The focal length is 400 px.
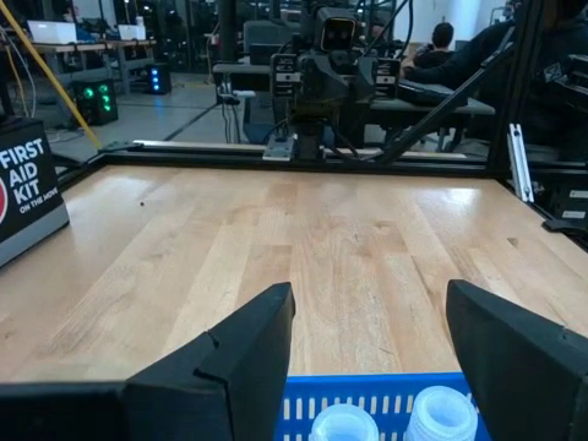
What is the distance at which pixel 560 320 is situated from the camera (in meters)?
0.345

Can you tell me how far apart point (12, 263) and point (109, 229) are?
0.343 ft

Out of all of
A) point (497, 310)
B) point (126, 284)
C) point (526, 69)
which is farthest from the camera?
point (526, 69)

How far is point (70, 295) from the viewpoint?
389mm

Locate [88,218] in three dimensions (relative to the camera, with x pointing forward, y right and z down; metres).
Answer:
(0.544, -0.266, -0.002)

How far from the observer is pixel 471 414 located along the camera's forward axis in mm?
190

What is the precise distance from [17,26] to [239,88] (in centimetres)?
51.0

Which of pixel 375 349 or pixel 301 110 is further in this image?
pixel 301 110

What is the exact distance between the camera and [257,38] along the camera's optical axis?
3.751ft

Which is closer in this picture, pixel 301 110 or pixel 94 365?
pixel 94 365

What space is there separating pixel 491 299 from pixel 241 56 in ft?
3.972

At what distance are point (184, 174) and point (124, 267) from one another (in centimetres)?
30.5

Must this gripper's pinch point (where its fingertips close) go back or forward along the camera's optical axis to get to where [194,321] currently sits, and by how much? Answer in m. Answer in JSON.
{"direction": "forward", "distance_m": 0.245}

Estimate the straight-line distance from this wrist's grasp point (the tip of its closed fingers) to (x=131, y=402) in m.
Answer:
0.079

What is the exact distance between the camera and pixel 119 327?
1.135 ft

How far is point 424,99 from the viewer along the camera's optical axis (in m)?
1.070

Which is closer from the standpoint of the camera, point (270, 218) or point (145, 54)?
point (270, 218)

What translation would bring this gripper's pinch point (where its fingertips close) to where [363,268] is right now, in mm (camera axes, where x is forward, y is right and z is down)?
(321, 55, 33)

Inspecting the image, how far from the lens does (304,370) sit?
0.299m

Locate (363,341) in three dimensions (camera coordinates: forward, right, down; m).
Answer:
(0.326, 0.058, 0.101)

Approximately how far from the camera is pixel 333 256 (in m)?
0.454

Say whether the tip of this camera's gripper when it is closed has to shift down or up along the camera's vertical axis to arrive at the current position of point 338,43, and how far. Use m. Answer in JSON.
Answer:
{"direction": "up", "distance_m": 0.261}

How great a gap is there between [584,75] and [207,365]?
3.039 ft

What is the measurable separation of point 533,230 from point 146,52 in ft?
19.092

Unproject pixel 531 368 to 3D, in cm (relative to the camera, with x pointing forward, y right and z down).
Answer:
(6.4, 4.1, 2.6)

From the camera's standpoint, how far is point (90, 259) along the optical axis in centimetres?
45.0

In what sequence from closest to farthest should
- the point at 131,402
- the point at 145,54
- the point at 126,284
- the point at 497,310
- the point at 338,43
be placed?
the point at 131,402
the point at 497,310
the point at 126,284
the point at 338,43
the point at 145,54
